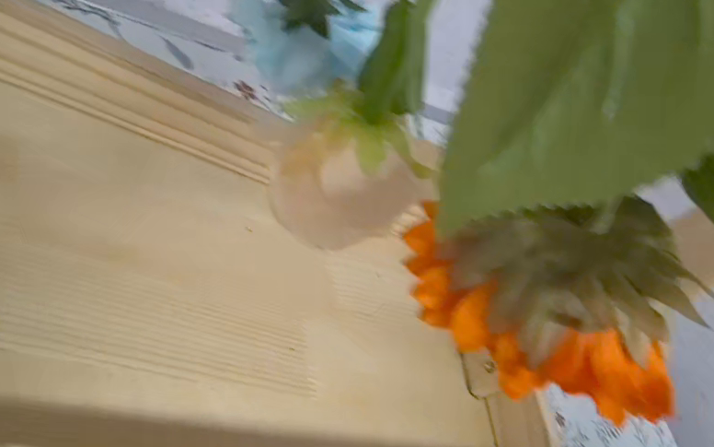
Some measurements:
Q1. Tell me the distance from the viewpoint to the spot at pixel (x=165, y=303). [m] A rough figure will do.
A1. 0.34

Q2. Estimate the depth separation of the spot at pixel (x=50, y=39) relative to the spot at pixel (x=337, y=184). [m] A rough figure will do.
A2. 0.08

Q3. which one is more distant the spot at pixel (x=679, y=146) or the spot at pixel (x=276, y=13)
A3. spot at pixel (x=276, y=13)

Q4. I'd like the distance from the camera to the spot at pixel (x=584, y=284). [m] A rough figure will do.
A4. 0.17

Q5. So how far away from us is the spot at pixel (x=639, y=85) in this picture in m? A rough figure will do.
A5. 0.13

